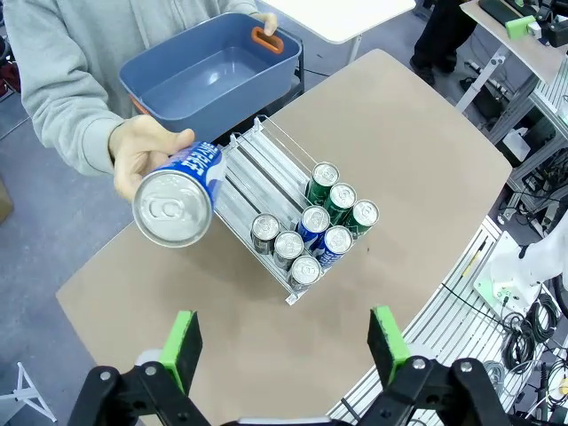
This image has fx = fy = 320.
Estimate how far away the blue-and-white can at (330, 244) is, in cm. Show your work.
Real size ≈ 4.6 cm
Opposite edges: (323, 237), (342, 256)
Size in the image = sqrt((342 - 323)^2 + (256 - 237)^2) = 27 px
Distance = focal length * real size / size in the image = 320 * 4.6 / 27 = 54.5 cm
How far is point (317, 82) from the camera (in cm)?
205.1
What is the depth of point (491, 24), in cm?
114.2
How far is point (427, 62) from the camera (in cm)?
201.8
